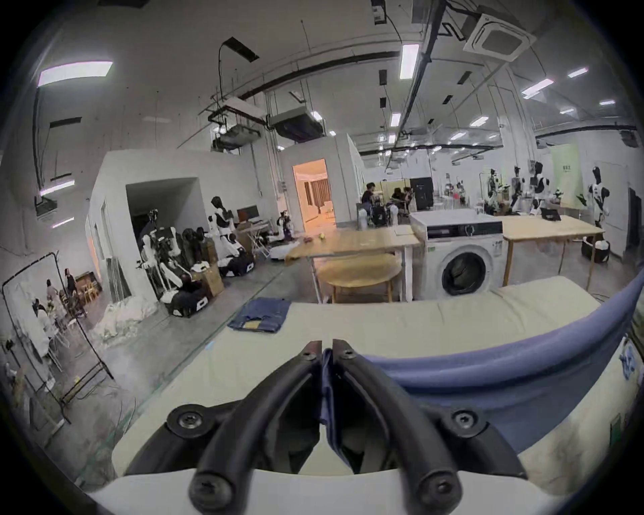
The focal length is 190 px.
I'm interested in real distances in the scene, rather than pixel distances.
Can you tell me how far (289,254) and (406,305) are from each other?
0.91 meters

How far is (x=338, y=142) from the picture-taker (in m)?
5.36

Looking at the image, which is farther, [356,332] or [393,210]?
[393,210]

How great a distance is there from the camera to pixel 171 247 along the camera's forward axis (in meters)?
2.28

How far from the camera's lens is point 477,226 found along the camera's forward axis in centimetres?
92.9

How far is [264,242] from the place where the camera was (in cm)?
401.1

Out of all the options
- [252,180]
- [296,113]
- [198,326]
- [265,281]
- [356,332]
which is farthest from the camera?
[252,180]

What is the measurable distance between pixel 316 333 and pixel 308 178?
6583mm

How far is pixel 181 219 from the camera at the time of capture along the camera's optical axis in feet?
14.05

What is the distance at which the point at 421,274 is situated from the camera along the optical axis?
1.22 metres

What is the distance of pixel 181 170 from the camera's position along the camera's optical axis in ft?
10.88

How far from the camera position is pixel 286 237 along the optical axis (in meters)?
3.69

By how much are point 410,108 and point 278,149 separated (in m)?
4.52

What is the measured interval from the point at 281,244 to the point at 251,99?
4814mm

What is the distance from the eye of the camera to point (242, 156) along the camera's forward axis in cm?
534.7

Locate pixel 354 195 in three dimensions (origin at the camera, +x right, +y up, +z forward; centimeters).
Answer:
(102.7, 198.8, 581.7)

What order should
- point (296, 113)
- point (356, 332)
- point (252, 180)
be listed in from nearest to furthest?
1. point (356, 332)
2. point (296, 113)
3. point (252, 180)

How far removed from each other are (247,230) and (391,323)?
413.7 centimetres

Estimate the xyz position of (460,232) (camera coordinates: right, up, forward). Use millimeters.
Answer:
(846, 160, 974)

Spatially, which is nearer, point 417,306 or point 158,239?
point 417,306

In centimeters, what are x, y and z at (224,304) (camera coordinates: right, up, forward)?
(-134.0, -64.3, 235.3)

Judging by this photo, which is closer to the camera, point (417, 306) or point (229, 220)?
point (417, 306)

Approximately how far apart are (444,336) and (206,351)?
950 mm
